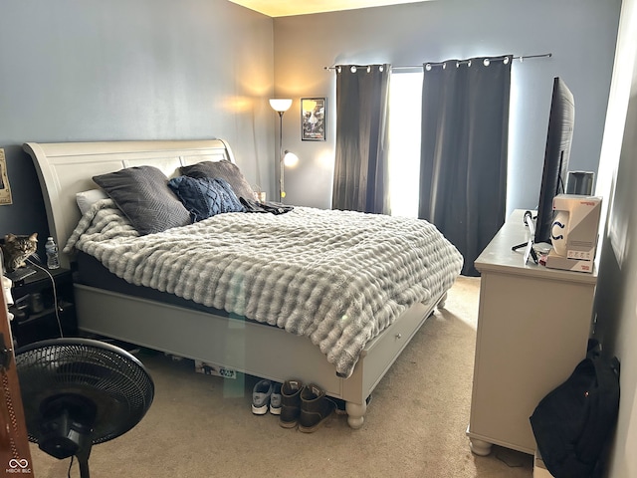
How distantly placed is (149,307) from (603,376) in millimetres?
2055

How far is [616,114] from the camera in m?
2.79

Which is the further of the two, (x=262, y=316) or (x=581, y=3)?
(x=581, y=3)

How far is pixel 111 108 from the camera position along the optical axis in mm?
3223

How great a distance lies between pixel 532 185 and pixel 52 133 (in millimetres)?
3673

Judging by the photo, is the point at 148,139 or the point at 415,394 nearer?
the point at 415,394

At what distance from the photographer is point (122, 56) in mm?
3266

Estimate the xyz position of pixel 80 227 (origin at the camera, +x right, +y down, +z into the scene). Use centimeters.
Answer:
(-138, -7, 272)

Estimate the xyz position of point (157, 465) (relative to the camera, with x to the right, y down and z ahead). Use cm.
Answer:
(-64, 90, 186)

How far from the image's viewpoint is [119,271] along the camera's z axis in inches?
97.7

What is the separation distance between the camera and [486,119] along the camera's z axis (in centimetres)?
400

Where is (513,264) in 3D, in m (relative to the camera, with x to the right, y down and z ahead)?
(0.72, 0.09, 1.75)

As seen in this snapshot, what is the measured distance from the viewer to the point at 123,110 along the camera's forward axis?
331 centimetres

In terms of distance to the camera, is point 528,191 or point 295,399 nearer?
point 295,399

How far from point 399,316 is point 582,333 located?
31.7 inches

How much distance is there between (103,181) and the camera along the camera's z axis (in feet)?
9.43

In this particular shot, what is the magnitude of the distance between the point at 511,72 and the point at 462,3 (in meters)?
0.75

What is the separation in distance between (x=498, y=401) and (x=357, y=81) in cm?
345

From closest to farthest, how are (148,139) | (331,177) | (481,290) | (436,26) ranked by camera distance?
(481,290) → (148,139) → (436,26) → (331,177)

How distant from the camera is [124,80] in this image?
3299 millimetres

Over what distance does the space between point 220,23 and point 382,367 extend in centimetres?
334

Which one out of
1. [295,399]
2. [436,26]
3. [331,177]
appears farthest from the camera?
[331,177]

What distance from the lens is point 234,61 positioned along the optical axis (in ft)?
14.3
